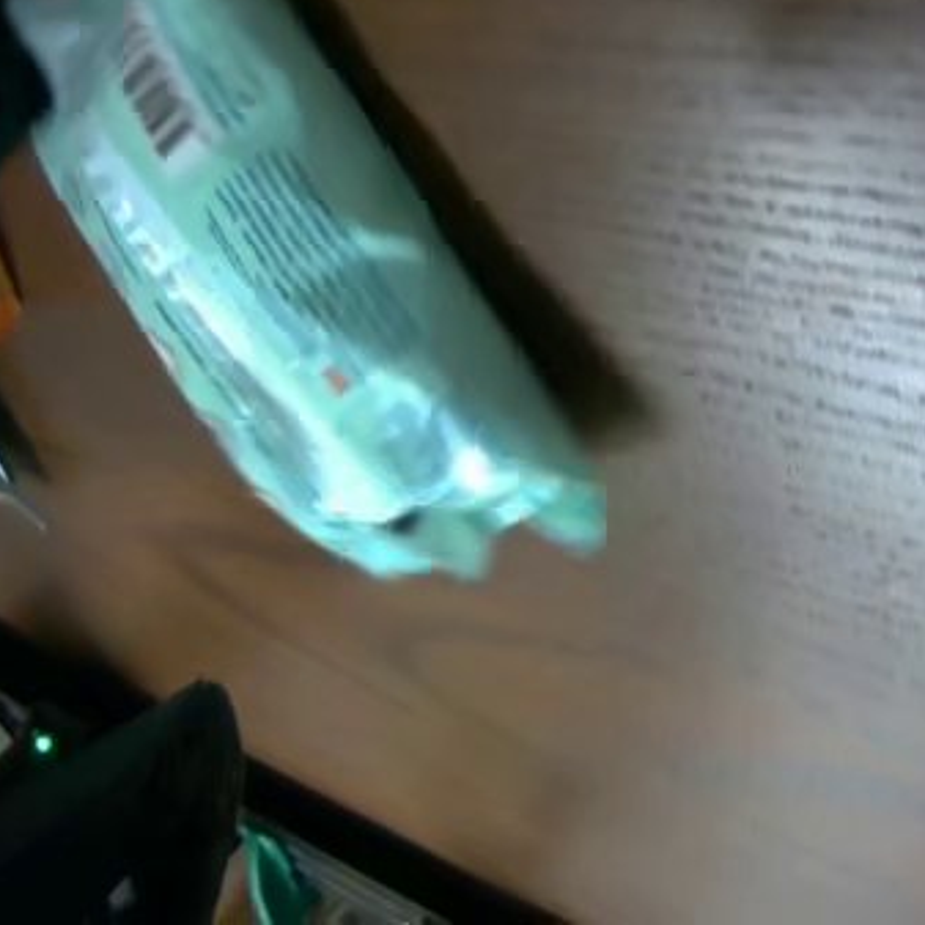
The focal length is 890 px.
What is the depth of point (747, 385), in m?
0.151
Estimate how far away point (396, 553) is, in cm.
18.2
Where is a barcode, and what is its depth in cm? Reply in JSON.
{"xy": [163, 105], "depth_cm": 14.4}
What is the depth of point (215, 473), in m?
0.264
